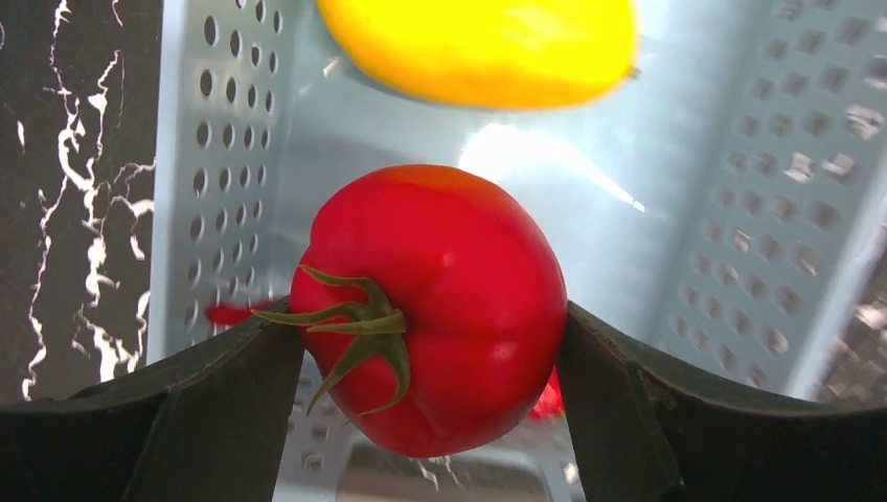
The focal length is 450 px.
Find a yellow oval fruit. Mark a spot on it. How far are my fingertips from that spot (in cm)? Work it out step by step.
Where the fingertips would meet: at (428, 309), depth ≈ 14.9 cm
Yellow oval fruit: at (482, 47), depth ≈ 15.4 cm
Ahead = object depth - fingertip depth = 15.4 - 14.9 = 0.5 cm
Right of the fingertips ≈ 1.9 cm
Down from the fingertips ≈ -8.9 cm
Distance = √(ahead² + right² + down²) = √(0.5² + 1.9² + (-8.9)²) = 9.1 cm
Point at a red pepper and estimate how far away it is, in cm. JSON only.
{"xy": [439, 303], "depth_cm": 10.7}
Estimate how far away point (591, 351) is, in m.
0.11
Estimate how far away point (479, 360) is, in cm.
10.7
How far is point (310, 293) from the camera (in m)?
0.12
